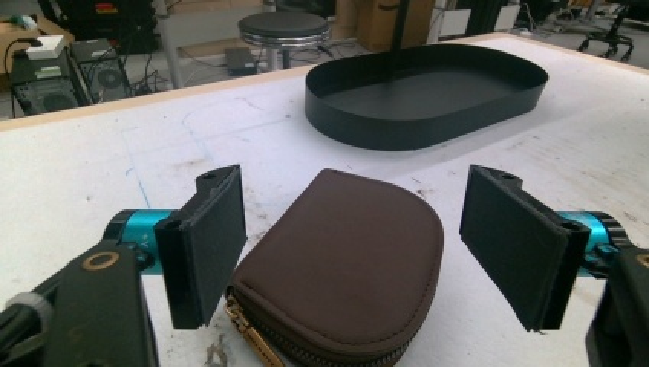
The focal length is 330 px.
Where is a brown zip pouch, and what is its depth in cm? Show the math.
Location: (332, 288)
Endpoints: (248, 255), (431, 299)
Size in the image = √((431 - 248)² + (299 - 255)²) = 188 px
Actual size ≈ 8.5 cm
Depth = focal length · actual size / size in the image = 330 · 8.5 / 188 = 14.9 cm
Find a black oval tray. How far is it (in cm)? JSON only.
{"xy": [400, 101], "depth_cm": 36.9}
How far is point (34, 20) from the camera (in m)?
1.899
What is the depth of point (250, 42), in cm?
108.2
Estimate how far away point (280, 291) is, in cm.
14.3
